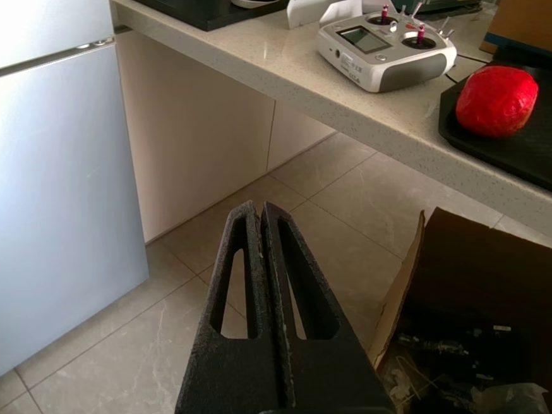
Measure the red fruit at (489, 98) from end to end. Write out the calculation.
True size ≈ 7.9 cm
Endpoints: (462, 89), (531, 112)
Size in the image = sqrt((531 - 462)^2 + (112 - 89)^2) = 73 px
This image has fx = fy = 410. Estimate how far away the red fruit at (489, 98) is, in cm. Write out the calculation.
Depth = focal length * true size / size in the image = 410 * 7.9 / 73 = 44.4 cm
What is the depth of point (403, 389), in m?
1.130
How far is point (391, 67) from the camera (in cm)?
55.1
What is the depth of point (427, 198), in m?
1.717
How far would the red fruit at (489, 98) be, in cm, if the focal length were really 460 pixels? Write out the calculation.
Depth = focal length * true size / size in the image = 460 * 7.9 / 73 = 49.8 cm
